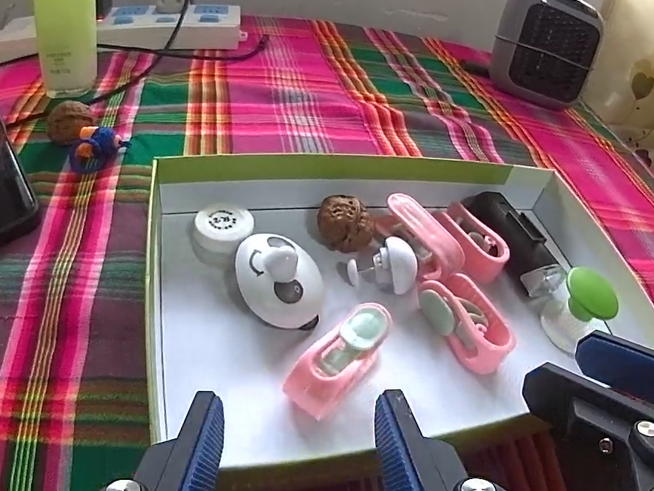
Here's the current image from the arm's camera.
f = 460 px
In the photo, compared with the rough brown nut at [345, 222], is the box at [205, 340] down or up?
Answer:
down
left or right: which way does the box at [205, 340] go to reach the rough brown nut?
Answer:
right
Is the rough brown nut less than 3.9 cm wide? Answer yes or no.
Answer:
yes
